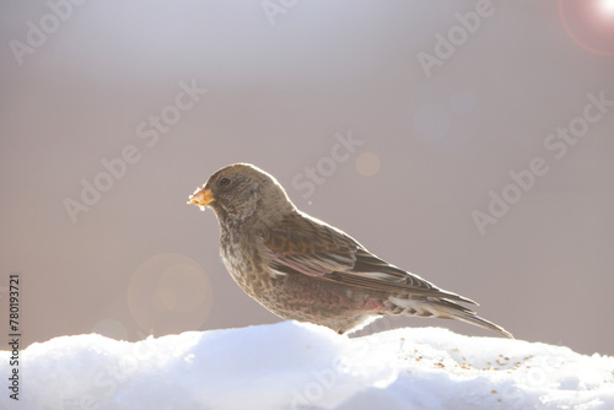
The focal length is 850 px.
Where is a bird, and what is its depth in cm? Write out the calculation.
Position in the image: (313, 262)
Endpoints: (190, 198), (512, 338)
Apparent size = √((512 - 190)² + (338 - 198)²) = 351 px
Actual size ≈ 16.0 cm
Distance from the camera = focal length × actual size / apparent size = 850 × 16.0 / 351 = 38.7 cm
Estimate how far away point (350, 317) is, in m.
0.389
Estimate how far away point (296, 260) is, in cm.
38.6
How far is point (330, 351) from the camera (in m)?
0.299
